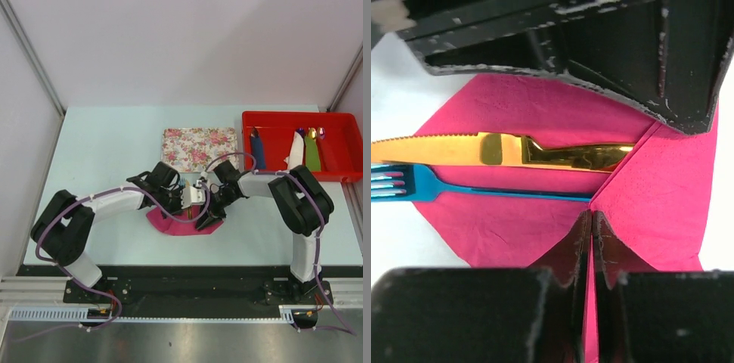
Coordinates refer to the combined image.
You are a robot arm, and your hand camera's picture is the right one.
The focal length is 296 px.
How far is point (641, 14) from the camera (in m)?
0.094
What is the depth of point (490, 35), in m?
0.084
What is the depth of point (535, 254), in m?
0.185
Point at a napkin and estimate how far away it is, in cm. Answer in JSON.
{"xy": [667, 189], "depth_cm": 17.0}
